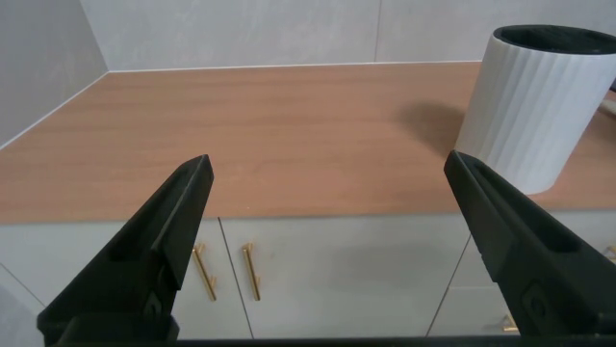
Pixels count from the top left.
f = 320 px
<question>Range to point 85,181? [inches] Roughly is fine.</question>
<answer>20</answer>
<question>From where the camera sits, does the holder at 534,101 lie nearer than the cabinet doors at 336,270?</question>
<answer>yes</answer>
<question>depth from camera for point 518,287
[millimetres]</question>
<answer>85</answer>
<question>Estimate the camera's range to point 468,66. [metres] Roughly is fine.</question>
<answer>0.91</answer>
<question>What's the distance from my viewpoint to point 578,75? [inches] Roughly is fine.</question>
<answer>14</answer>
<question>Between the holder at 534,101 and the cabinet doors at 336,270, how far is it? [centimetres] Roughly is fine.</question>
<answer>39</answer>
